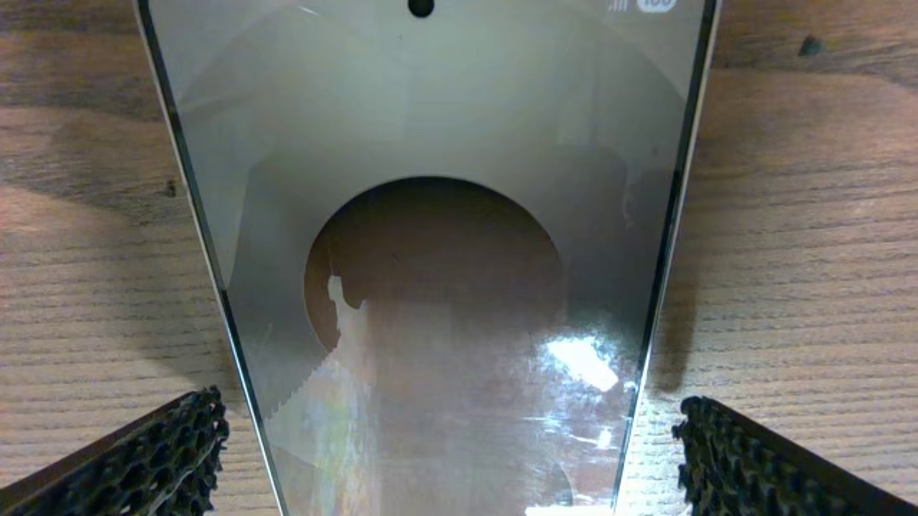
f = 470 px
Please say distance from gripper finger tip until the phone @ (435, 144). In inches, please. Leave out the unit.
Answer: 2.2
